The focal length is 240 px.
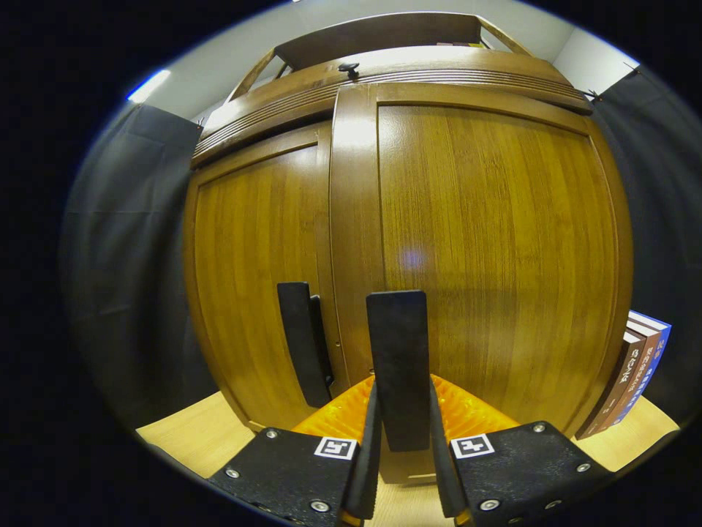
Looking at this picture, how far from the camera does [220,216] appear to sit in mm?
275

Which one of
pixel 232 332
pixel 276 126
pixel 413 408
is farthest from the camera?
pixel 232 332

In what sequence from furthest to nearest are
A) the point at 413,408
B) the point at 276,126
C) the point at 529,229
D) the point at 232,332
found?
the point at 232,332, the point at 276,126, the point at 529,229, the point at 413,408

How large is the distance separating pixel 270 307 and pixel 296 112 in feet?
0.84

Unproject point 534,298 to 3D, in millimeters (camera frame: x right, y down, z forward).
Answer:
(149, 33, 147)

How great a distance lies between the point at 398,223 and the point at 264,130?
8.78 inches

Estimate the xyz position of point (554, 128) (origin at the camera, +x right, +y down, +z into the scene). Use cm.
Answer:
(18.5, -15.6, 12.3)

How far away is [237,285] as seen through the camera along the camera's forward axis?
10.63 inches

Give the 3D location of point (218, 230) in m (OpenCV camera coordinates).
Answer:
(-0.182, -0.050, 0.277)

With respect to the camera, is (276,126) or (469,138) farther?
(276,126)

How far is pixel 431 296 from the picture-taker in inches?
6.79

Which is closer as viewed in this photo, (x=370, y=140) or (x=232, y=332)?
(x=370, y=140)

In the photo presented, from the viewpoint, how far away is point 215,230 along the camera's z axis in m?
0.28

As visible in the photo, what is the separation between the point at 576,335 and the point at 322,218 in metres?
0.28

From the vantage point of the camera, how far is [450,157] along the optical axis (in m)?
0.16

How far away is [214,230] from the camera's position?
280 mm

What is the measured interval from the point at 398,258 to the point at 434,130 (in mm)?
131

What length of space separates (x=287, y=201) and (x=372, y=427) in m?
0.23

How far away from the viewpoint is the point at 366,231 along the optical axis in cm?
16.9

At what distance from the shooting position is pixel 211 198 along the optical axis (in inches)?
11.08

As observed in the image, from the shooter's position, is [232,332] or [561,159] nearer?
[561,159]

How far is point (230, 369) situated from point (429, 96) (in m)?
0.46

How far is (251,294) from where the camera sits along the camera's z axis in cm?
26.3
